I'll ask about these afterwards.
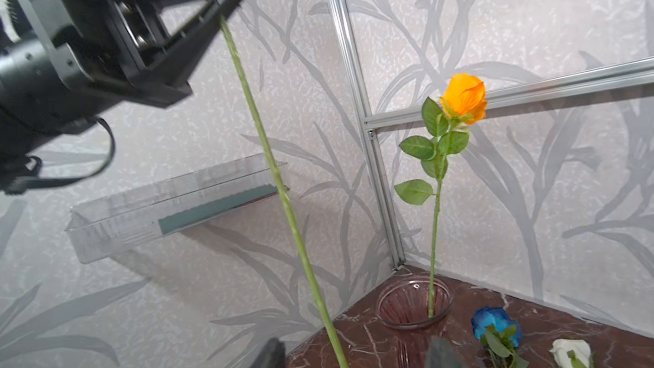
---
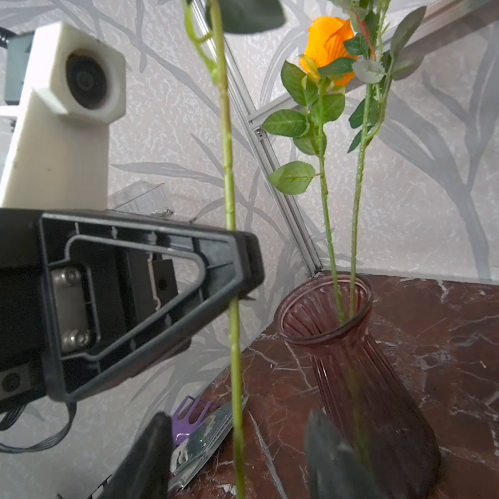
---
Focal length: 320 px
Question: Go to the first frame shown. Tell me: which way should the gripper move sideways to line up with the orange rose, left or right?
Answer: right

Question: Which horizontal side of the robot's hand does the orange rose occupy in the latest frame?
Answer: right

